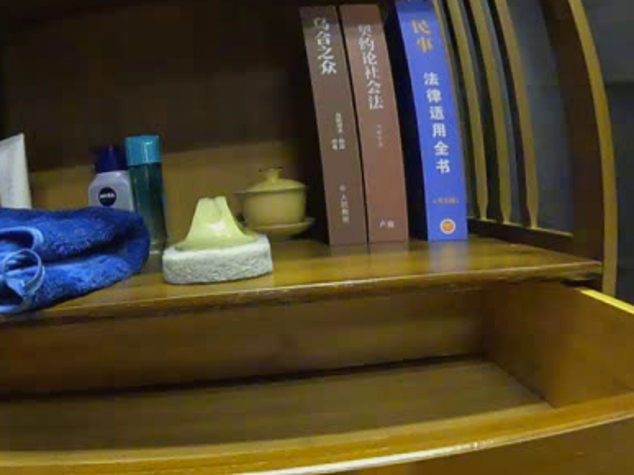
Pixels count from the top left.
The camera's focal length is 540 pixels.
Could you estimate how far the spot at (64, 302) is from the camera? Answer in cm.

30.6 centimeters.

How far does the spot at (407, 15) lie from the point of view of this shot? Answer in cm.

46.7 centimeters.

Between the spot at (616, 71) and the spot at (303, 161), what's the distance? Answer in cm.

62.9 centimeters.

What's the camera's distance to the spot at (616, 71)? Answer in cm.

80.5 centimeters.

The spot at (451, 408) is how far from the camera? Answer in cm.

36.1 centimeters.

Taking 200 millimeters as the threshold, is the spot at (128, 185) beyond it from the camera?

Yes.

